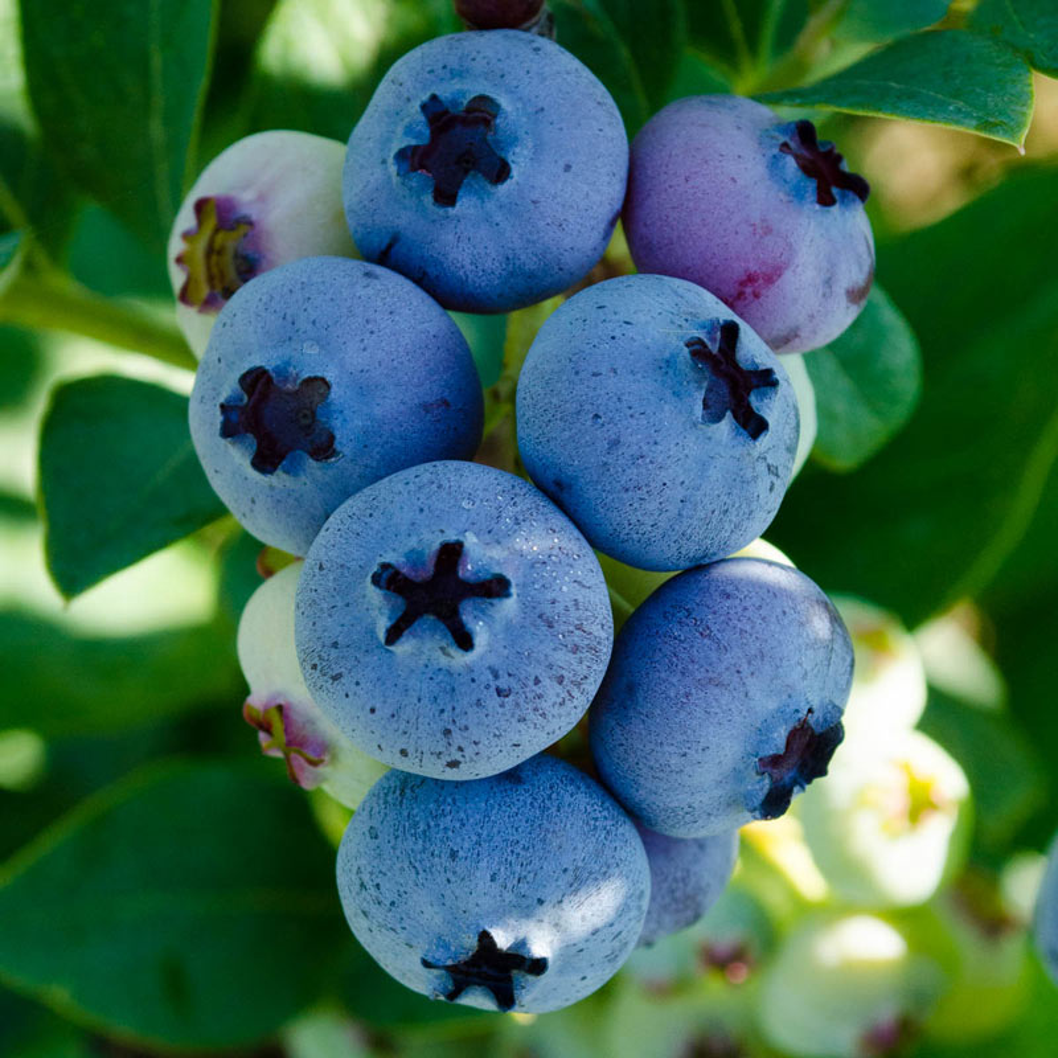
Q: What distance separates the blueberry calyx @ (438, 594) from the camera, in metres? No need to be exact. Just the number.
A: 0.09
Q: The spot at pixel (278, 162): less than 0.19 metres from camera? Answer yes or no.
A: Yes.
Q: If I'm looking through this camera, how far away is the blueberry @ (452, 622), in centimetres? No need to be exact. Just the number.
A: 9
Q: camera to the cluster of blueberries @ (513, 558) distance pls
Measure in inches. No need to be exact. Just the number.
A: 4
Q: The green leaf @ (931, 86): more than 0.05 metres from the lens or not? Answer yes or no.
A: Yes.
